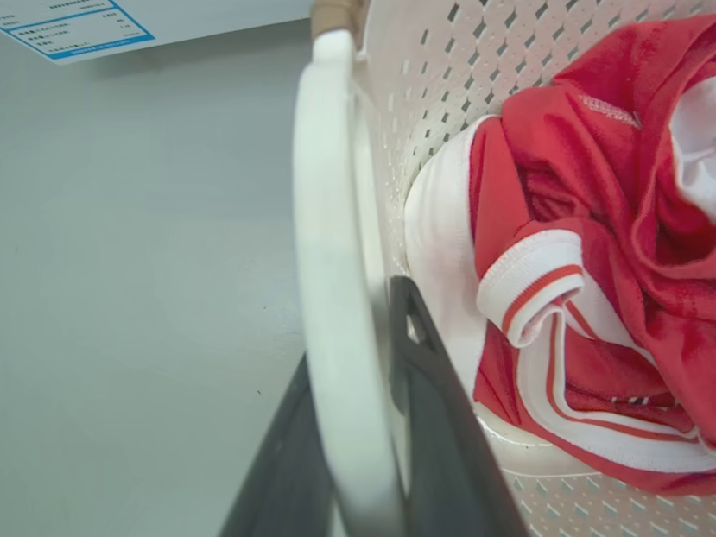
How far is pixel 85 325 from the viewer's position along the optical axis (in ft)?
0.808

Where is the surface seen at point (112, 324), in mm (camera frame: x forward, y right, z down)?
(246, -142, 32)

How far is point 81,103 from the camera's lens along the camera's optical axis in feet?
0.843

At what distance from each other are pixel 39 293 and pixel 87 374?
2.26 inches

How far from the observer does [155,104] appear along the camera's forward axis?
0.254 metres

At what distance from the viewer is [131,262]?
25.0 cm

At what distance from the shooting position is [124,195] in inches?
9.96

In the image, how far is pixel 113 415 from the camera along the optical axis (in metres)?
0.239

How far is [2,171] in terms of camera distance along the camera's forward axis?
257mm

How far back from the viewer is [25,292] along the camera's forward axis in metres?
0.250

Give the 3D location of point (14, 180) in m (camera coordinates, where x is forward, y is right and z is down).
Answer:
(0.256, -0.208, -0.054)

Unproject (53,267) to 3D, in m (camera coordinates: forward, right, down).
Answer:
(0.251, -0.180, -0.001)

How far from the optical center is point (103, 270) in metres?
0.250
